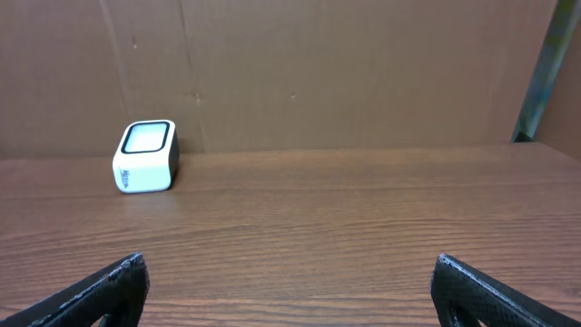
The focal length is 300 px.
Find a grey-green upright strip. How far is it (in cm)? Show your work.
Pixel: (545, 74)
Edge pixels: (535, 67), (557, 75)
Apparent size = √((557 − 535)² + (75 − 67)²) = 23 px
Physical size ≈ 4.9 cm
Distance = focal length × physical size / apparent size = 300 × 4.9 / 23 = 63.9 cm
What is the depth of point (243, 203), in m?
0.457
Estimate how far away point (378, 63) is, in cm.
57.0
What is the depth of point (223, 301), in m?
0.297
